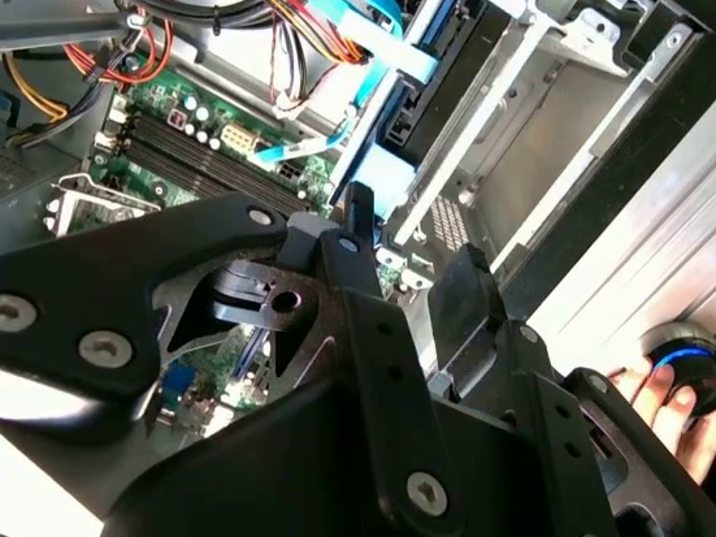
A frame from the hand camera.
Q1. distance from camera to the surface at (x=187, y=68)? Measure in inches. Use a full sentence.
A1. The surface at (x=187, y=68) lies at roughly 13.5 inches from the camera.

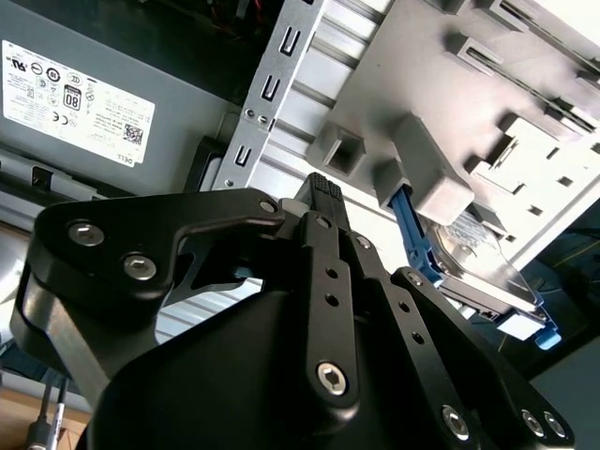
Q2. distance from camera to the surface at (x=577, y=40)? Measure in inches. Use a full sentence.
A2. The surface at (x=577, y=40) lies at roughly 11.8 inches from the camera.

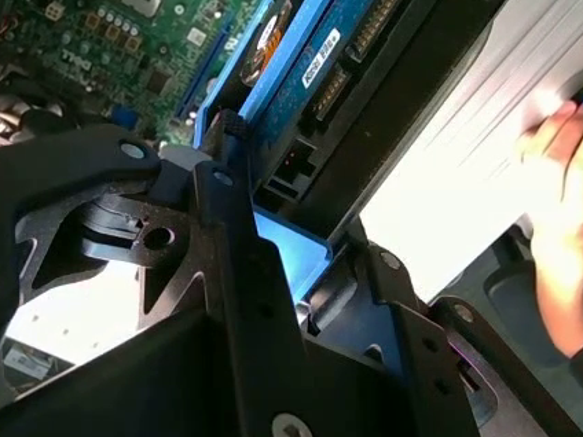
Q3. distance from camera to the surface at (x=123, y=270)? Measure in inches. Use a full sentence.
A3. The surface at (x=123, y=270) lies at roughly 23.8 inches from the camera.

